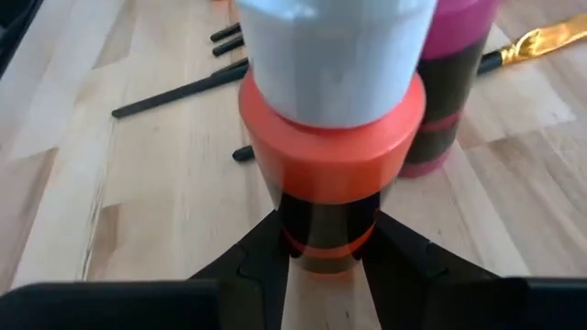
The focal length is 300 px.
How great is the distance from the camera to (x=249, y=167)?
14.4 centimetres

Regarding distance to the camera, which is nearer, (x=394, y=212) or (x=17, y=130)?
(x=394, y=212)

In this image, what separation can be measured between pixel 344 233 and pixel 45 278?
0.157m

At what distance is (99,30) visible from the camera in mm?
258

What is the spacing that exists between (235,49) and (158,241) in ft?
0.416

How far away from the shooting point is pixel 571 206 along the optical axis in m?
0.100

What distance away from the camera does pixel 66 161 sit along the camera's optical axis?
0.597 ft

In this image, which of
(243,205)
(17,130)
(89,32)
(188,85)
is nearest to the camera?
(243,205)

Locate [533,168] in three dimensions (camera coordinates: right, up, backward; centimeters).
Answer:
(8.7, -0.1, -11.0)

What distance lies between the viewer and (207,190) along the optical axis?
0.143 m

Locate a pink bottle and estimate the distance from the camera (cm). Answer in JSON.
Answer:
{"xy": [459, 73], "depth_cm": 7.2}

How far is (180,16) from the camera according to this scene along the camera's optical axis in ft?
0.763

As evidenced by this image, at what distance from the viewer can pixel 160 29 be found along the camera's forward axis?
9.08 inches

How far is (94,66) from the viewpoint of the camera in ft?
0.753

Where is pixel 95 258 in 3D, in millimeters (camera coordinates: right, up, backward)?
(-98, -45, -141)

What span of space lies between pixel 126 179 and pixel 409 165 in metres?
0.145

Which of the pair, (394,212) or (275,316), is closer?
(275,316)

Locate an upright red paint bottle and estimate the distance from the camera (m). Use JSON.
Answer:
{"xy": [332, 159], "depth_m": 0.048}

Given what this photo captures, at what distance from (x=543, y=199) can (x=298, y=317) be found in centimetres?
9.6
